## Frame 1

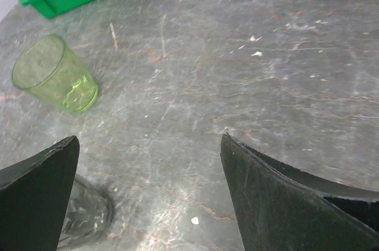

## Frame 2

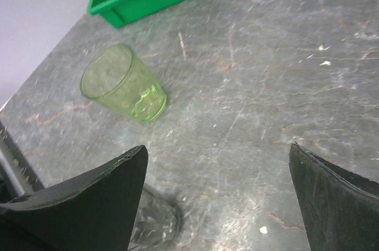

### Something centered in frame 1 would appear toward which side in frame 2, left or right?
Right

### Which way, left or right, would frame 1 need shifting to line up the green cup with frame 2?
Right

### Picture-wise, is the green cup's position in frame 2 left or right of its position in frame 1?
Right

